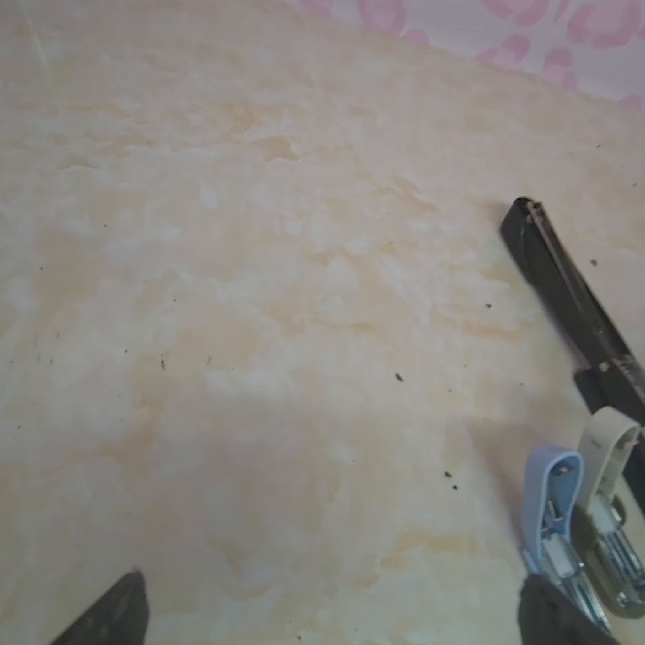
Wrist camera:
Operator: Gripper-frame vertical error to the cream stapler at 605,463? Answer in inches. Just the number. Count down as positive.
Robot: 2.1
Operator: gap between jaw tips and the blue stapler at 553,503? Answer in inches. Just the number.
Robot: 7.2
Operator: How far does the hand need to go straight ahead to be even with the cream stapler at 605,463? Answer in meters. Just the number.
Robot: 0.106
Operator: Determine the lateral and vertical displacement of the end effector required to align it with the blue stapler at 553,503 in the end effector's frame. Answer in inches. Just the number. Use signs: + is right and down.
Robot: 4.9, 3.2
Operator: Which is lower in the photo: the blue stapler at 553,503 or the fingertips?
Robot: the fingertips
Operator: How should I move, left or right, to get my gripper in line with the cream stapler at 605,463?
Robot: right
